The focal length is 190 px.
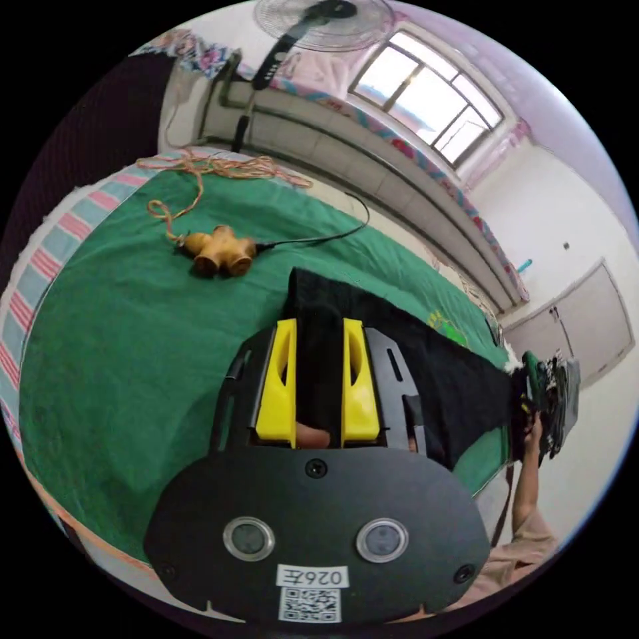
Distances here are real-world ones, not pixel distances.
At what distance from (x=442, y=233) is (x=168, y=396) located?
5.411ft

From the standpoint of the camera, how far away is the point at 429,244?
125.3 centimetres

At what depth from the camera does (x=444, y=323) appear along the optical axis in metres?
0.498

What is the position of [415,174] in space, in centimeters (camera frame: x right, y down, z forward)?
(55.3, -89.5, 82.1)

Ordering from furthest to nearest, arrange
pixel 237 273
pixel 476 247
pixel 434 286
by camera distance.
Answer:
1. pixel 476 247
2. pixel 434 286
3. pixel 237 273

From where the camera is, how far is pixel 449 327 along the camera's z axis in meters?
0.506

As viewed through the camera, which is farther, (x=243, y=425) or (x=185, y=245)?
(x=185, y=245)

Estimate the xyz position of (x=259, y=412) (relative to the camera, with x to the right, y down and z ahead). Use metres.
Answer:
(-0.025, 0.035, 0.068)

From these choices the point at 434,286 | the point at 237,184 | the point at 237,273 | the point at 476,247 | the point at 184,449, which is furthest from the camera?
the point at 476,247

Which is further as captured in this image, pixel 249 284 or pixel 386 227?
pixel 386 227

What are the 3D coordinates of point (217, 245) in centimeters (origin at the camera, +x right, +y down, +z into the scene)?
(-15.0, -11.5, 23.1)

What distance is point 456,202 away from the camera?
0.905m

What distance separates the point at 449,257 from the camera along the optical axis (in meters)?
1.325

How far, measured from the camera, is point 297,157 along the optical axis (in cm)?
81.0

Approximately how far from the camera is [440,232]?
1.142m

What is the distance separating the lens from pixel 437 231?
1143 millimetres

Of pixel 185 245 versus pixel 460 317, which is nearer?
pixel 185 245

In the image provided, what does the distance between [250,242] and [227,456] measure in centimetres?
28.9

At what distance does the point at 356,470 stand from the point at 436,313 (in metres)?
0.572

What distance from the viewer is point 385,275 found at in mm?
454

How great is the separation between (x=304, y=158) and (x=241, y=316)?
110.1cm

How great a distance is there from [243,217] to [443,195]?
1263 millimetres

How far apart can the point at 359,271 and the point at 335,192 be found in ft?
1.297
